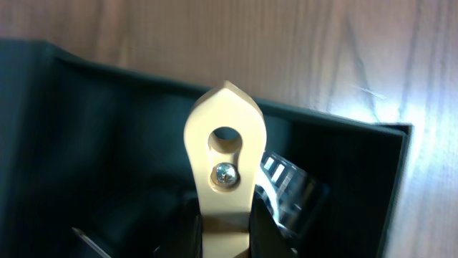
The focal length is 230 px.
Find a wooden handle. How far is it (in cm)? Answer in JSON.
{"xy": [225, 108], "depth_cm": 7.2}
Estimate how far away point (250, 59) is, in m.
0.193
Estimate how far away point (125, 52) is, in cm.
18.7
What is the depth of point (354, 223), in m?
0.141
